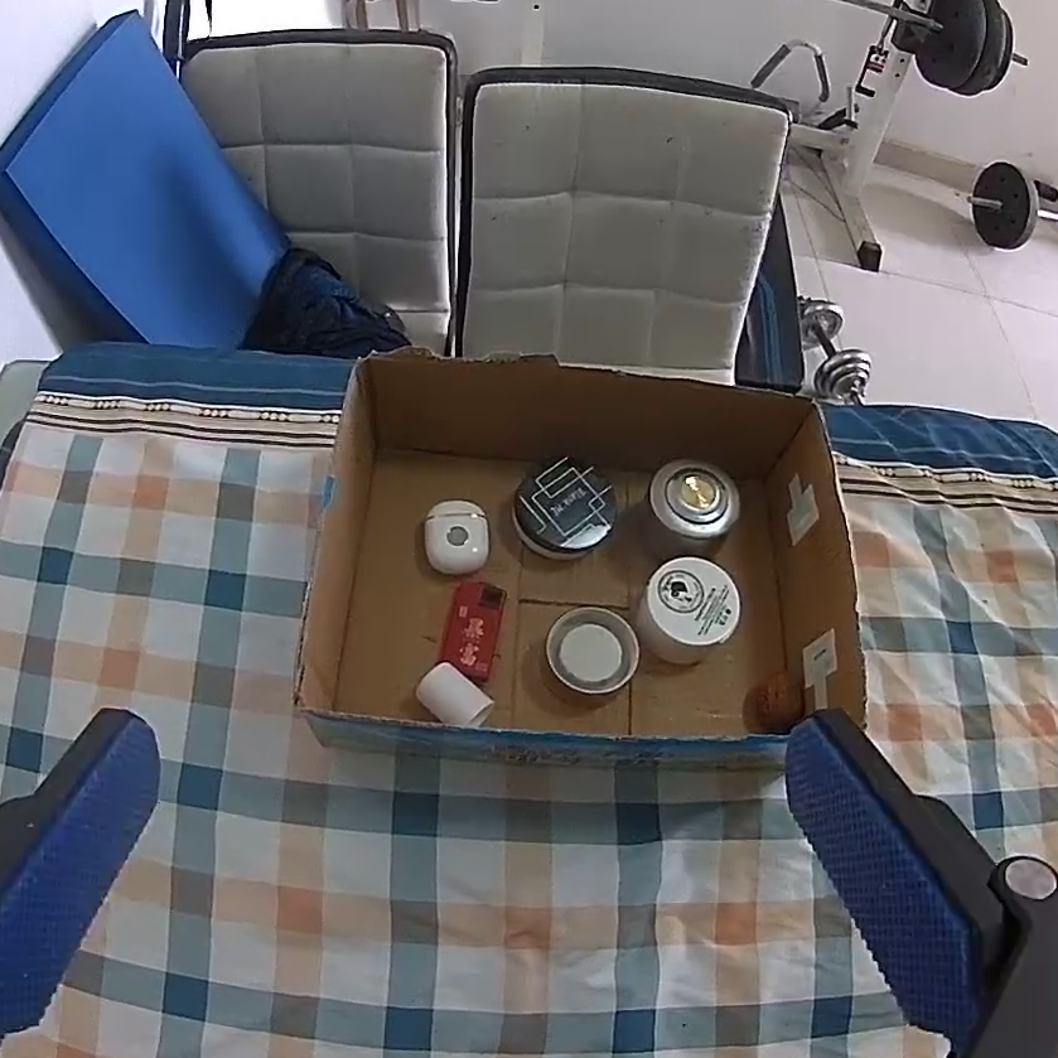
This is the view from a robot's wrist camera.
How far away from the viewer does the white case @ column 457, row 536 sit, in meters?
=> Roughly 0.555 m.
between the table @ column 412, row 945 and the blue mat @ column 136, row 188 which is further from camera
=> Probably the blue mat.
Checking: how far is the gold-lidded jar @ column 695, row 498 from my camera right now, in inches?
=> About 21.2 in from the camera.
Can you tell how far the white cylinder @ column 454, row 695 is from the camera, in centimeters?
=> The camera is 48.3 cm from the white cylinder @ column 454, row 695.
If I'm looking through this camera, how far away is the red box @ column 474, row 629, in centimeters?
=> I'd estimate 53.1 cm.
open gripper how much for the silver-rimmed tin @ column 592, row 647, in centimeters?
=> roughly 6.5 cm
